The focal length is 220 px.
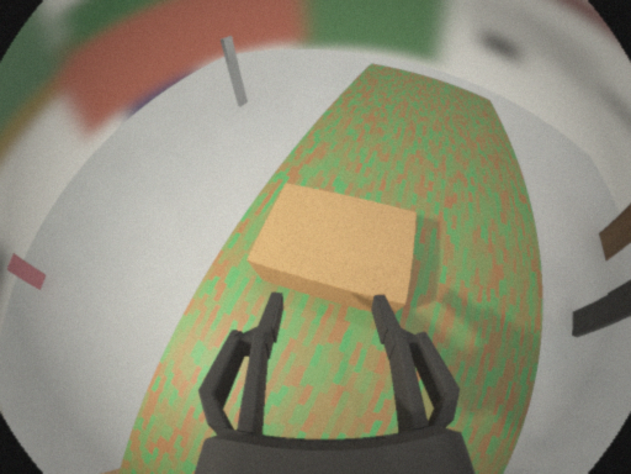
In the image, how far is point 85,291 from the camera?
107.7 cm

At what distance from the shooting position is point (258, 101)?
2.15 m

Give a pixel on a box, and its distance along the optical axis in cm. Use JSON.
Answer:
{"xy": [337, 247], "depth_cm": 24.8}

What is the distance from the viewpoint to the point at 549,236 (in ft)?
3.64

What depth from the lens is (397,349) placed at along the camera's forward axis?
0.11m

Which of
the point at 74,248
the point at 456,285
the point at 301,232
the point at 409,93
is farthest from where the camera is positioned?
the point at 74,248

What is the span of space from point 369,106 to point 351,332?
0.56 m

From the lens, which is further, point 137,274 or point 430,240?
point 137,274

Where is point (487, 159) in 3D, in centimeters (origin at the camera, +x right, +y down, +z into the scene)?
(43.0, -19.3, 42.2)

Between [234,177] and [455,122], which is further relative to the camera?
[234,177]

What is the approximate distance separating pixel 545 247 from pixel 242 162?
97.24 inches

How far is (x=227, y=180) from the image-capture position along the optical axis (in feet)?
4.92

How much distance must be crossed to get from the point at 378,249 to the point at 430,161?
30.1 cm

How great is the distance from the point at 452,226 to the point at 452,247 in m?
0.04

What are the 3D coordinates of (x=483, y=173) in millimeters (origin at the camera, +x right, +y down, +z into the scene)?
(384, -145, 397)

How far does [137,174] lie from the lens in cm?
170.2

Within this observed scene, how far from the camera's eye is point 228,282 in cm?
30.5

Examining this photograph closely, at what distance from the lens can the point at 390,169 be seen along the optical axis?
40.2 centimetres
